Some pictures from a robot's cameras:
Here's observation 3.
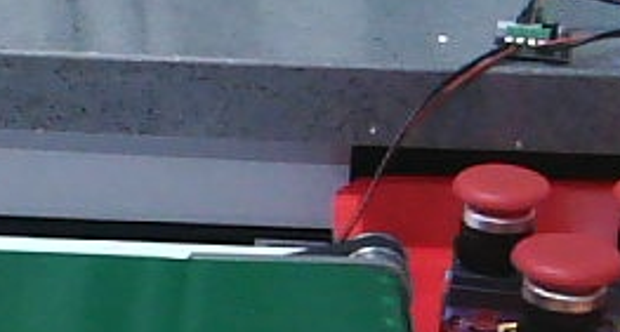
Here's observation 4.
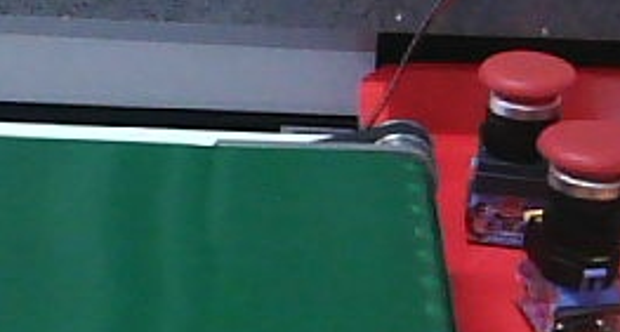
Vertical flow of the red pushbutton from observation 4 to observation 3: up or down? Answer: Down.
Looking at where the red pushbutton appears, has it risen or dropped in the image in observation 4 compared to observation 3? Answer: Risen.
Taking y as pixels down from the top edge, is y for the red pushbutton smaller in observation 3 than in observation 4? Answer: No.
